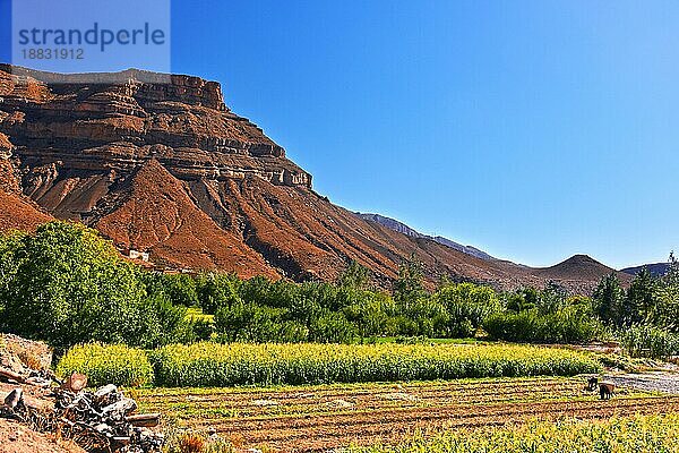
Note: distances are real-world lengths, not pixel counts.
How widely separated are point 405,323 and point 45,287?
2817 centimetres

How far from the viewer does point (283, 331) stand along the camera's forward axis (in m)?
29.9

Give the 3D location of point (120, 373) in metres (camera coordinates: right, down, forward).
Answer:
(-6.97, 4.67, 18.27)

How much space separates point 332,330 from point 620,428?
76.9 feet

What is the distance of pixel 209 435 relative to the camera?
466 inches

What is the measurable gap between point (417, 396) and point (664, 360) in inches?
893

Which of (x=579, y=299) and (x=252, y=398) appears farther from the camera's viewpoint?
(x=579, y=299)

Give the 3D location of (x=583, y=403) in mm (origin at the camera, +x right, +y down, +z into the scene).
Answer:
(7805, 5668, 18359)

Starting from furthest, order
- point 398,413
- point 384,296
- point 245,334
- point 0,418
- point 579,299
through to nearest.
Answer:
point 579,299 > point 384,296 > point 245,334 > point 398,413 > point 0,418

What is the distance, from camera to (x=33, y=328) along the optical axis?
70.2ft

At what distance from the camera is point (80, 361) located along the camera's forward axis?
1770 cm

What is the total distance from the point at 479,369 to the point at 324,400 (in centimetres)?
902

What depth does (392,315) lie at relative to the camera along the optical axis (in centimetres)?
4769

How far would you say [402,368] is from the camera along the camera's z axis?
885 inches

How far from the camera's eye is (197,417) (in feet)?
47.9

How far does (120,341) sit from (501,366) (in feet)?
51.7

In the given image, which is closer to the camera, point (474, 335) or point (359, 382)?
point (359, 382)

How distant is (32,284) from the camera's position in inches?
837

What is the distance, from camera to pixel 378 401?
1791 centimetres

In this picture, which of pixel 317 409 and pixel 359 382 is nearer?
pixel 317 409

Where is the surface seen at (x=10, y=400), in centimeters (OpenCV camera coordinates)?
(-505, 267, 882)

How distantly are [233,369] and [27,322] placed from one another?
8.13m

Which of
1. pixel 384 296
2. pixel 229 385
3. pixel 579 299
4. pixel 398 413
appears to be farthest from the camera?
pixel 579 299
